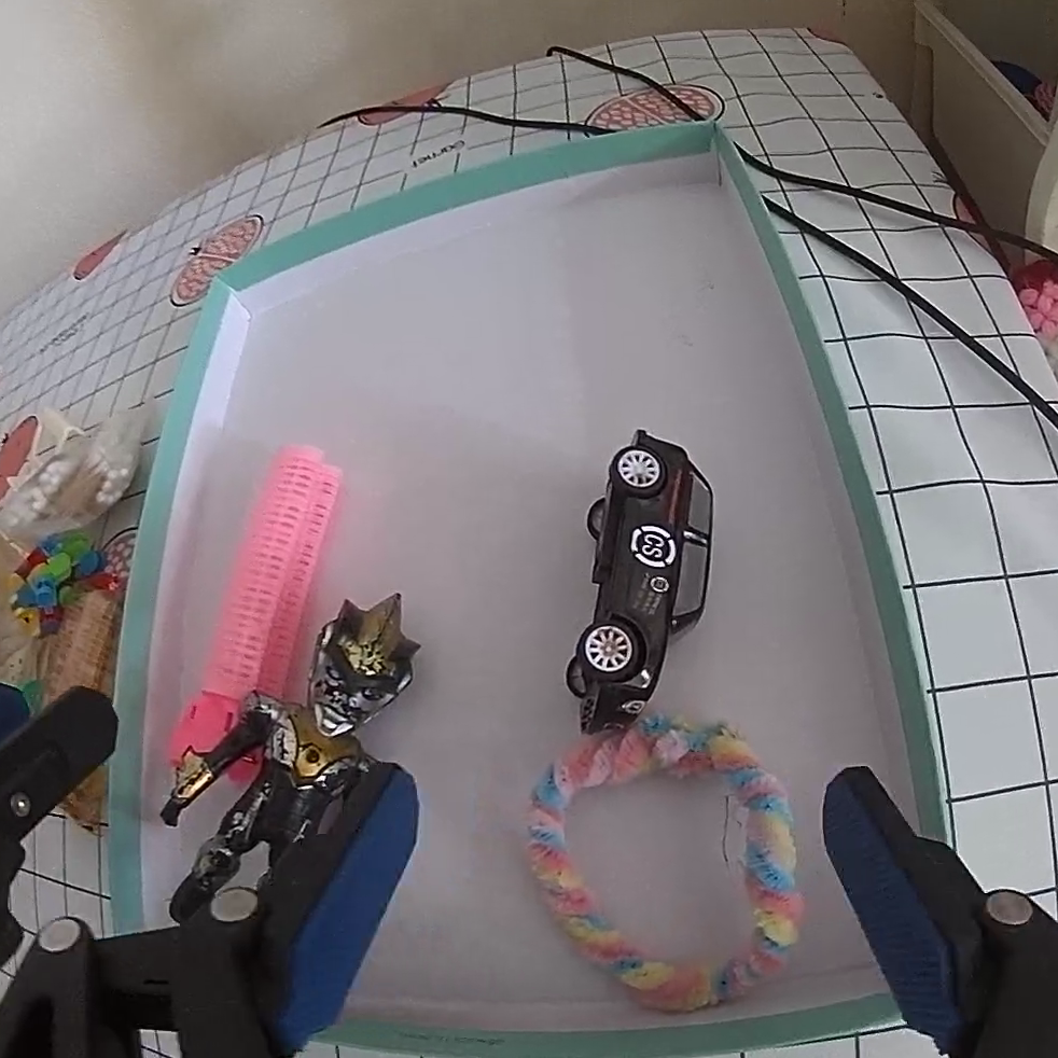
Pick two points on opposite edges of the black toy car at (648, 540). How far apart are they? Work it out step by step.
Actual size ≈ 6.7 cm
Opposite edges: (624, 724), (662, 441)
Apparent size = √((662 − 624)² + (724 − 441)²) = 286 px
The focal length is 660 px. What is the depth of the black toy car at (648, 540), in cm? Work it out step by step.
Depth = focal length × actual size ÷ apparent size = 660 × 6.7 ÷ 286 = 15.5 cm
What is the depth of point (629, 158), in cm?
22.0
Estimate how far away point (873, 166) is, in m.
0.22
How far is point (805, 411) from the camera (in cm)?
18.4
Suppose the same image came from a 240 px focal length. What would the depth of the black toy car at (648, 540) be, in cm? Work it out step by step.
Depth = focal length × actual size ÷ apparent size = 240 × 6.7 ÷ 286 = 5.6 cm
